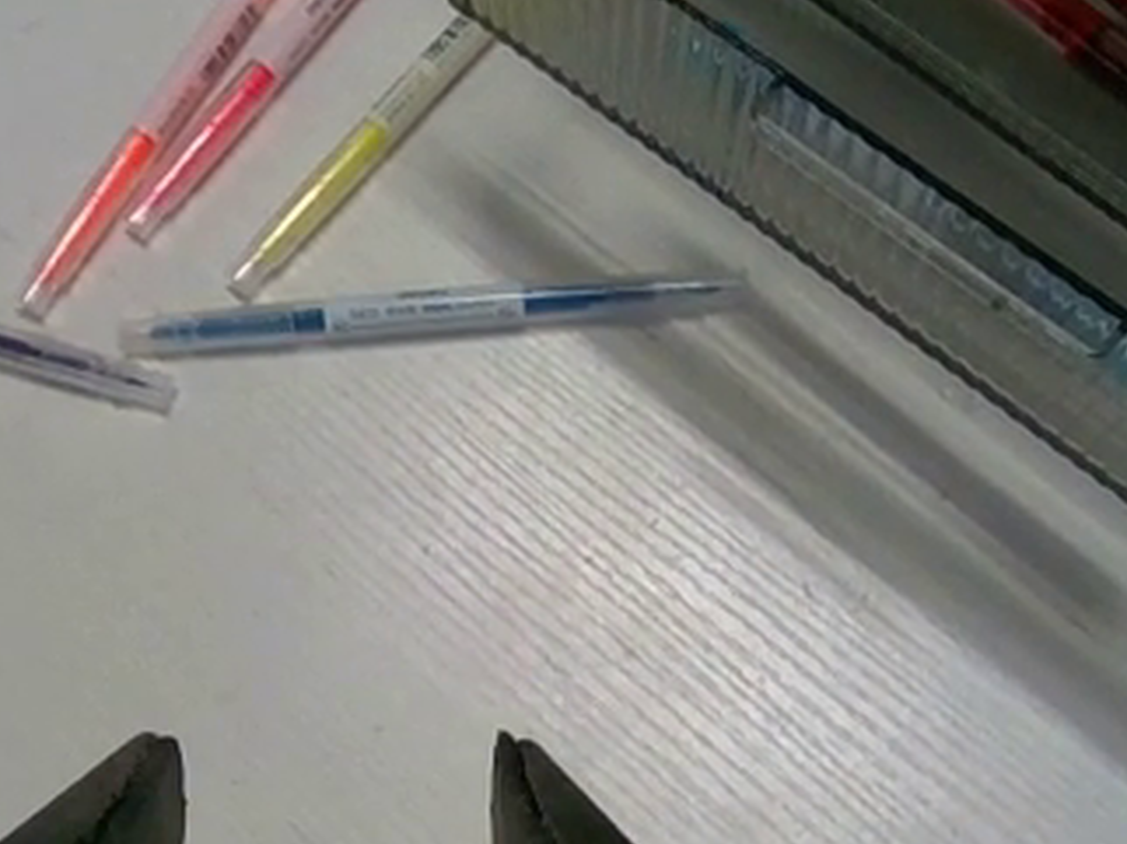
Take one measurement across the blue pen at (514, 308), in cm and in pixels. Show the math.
Physical span ≈ 15.2 cm
Edges: (123, 335), (744, 293)
Span in pixels = √((744 − 123)² + (335 − 293)²) = 622 px
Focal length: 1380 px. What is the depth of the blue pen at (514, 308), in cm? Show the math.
Distance from the camera = focal length × physical span / span in pixels = 1380 × 15.2 / 622 = 33.7 cm
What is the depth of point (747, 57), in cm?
22.7
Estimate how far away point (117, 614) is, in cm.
33.2
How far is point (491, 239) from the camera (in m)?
0.340
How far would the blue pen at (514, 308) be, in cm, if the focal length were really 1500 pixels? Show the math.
Distance from the camera = focal length × physical span / span in pixels = 1500 × 15.2 / 622 = 36.7 cm
